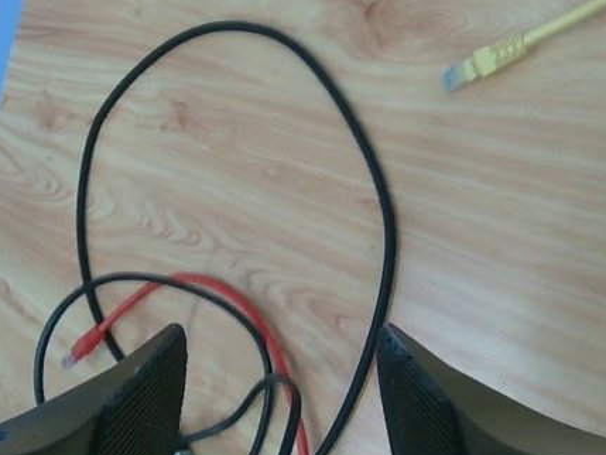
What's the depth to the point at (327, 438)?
29.8 cm.
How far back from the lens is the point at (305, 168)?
33.9 cm.
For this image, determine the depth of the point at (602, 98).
25.2 cm.
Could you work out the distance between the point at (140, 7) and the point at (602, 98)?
35.5 cm.
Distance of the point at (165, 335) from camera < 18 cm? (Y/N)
Y.
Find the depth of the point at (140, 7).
45.3 cm.
